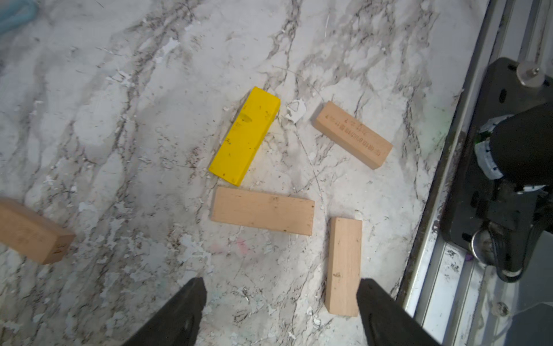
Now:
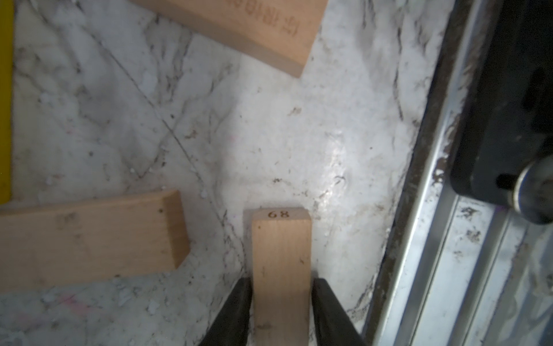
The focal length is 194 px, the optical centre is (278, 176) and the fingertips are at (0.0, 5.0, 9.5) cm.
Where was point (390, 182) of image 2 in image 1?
[411, 226]
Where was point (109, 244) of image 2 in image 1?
[286, 214]
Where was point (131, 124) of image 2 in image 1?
[300, 169]
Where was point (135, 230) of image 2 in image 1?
[299, 211]
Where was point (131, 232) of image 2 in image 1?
[297, 212]
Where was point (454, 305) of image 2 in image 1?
[446, 310]
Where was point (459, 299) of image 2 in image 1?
[449, 307]
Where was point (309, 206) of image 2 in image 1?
[370, 227]
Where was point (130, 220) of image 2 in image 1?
[299, 206]
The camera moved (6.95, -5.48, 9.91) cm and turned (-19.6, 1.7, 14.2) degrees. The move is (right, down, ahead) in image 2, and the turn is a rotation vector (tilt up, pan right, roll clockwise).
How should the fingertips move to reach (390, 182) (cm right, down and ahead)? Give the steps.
In image 1: (411, 226)
Lens distortion: small, but non-square pixels can throw off triangulation
Depth by eye ≈ 9.5 cm
Right of the camera = (x - centre x) · depth / focal length = (390 - 278) · 9.5 / 194 = 5.5 cm
Down from the camera = (y - centre y) · depth / focal length = (182 - 176) · 9.5 / 194 = 0.3 cm
From the fingertips = (right, down, depth) - fingertips = (5.5, 0.3, 9.5) - (0.0, 5.0, 9.5) = (5.5, -4.7, 0.0) cm
Between the fingers? no
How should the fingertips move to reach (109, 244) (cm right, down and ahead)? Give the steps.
In image 1: (286, 214)
Lens distortion: small
Without the rotation = (286, 214) rotated by (19.6, -1.7, -14.2) degrees = (281, 145)
Shift in x = 281 - 109 = 172 px
Pixels from centre = 281 - 278 = 3 px
Depth = (focal length · move right - pixels from centre · move ahead) / shift = (194 · 6.95 - 3 · 9.91) / 172 = (1348.3 - 29.73) / 172 = 1318.57 / 172 = 7.7 cm
Right of the camera ≈ -6.7 cm
Down from the camera ≈ 2.5 cm
From the fingertips = (right, down, depth) - fingertips = (-6.7, 2.5, 7.7) - (0.0, 5.0, 9.5) = (-6.7, -2.5, -1.8) cm
Between the fingers? no
